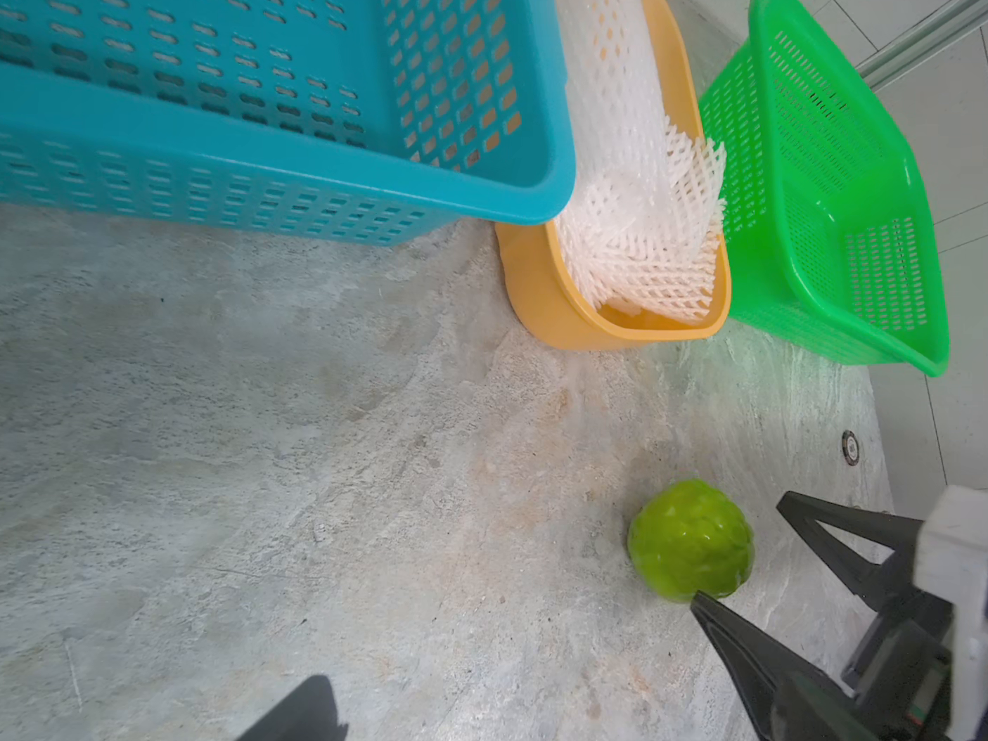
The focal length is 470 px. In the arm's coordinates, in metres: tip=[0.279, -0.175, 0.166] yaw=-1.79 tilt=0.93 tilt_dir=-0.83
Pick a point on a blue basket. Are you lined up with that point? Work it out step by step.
Blue basket: pixel (336, 109)
Spot straight below the gripper: (351, 610)
Error right in the picture ≈ -0.034 m
Error up in the picture ≈ 0.229 m
Picture right, in the arm's axes = (cos(yaw), sin(yaw)) = (cos(-1.79), sin(-1.79)) = (-0.217, -0.976)
Picture up, in the arm's axes = (-sin(yaw), cos(yaw)) = (0.976, -0.217)
Move = error right * picture right + error up * picture up = -0.034 * (-0.217, -0.976) + 0.229 * (0.976, -0.217) = (0.231, -0.017) m
Goal = tip + move = (0.279, -0.175) + (0.231, -0.017) = (0.510, -0.192) m
Length of the move = sqrt(0.231^2 + (-0.017)^2) = 0.232 m
Lined up (within 0.02 m)? 0.232 >= 0.02, so no
